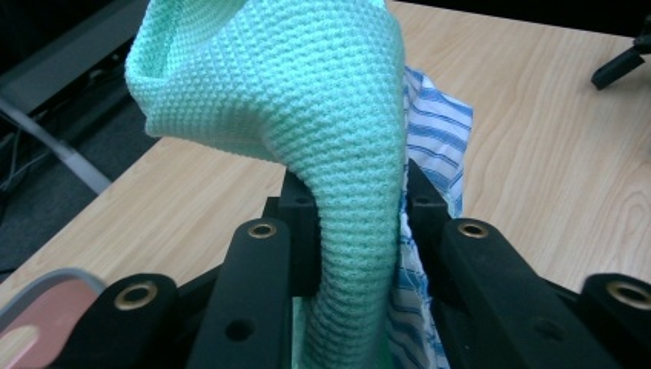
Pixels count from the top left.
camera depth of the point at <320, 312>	87 mm
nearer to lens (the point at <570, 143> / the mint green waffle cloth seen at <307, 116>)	the mint green waffle cloth seen at <307, 116>
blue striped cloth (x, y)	<435, 145>
